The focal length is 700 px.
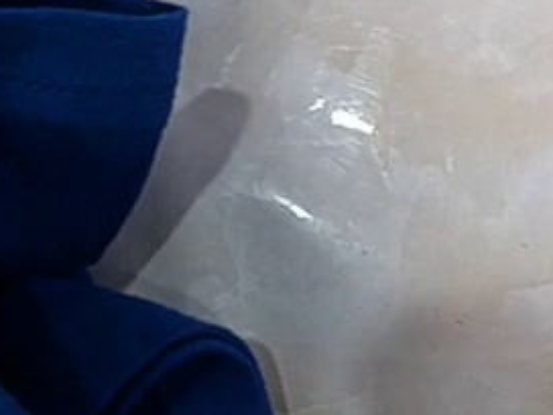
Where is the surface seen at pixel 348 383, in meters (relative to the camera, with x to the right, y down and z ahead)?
(0.013, 0.031, 0.119)

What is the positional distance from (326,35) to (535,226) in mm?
51

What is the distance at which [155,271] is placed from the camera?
0.416ft

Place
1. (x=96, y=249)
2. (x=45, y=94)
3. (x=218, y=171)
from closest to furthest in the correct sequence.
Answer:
1. (x=45, y=94)
2. (x=96, y=249)
3. (x=218, y=171)

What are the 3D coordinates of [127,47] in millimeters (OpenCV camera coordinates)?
(-19, -20, 86)

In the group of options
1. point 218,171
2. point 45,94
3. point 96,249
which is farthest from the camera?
point 218,171

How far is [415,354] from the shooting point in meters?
0.117

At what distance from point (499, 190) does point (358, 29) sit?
0.039 metres

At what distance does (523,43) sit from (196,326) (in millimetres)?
77

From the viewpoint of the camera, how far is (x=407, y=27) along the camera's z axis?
12.3 centimetres

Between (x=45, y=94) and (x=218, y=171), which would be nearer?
(x=45, y=94)

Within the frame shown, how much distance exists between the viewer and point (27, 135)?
85 mm

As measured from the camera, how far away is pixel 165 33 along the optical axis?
0.088 m

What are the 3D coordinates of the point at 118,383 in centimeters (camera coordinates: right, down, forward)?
(-2.1, 2.4, 8.9)

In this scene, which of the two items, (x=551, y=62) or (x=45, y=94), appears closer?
(x=45, y=94)

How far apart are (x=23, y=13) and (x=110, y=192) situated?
1.21 inches

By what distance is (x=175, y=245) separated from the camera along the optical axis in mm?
127

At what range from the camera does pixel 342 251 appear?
121 millimetres

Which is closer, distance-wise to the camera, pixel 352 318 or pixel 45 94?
pixel 45 94

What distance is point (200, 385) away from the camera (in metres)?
0.099

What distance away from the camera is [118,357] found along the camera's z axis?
91 millimetres

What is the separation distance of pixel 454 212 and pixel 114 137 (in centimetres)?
6.0
